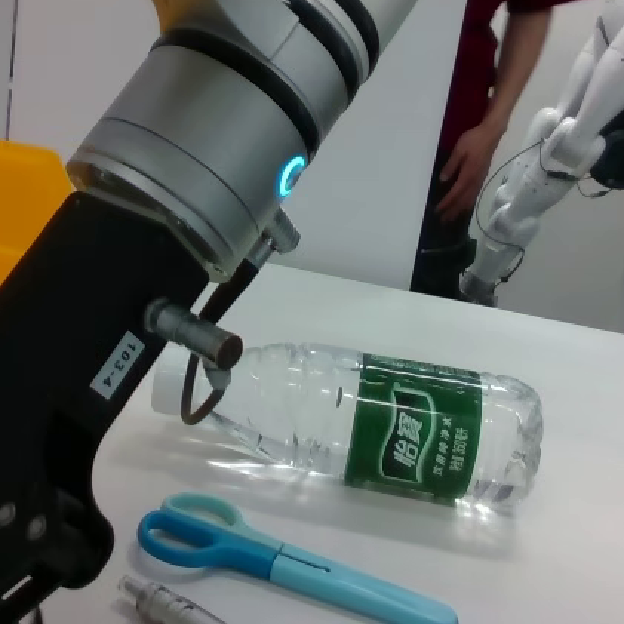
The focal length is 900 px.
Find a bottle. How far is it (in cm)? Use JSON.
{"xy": [357, 417], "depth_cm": 40.8}
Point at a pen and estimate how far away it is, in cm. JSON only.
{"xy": [156, 602], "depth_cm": 30.7}
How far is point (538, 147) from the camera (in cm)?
191.0
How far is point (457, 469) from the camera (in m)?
0.403
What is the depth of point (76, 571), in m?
0.224
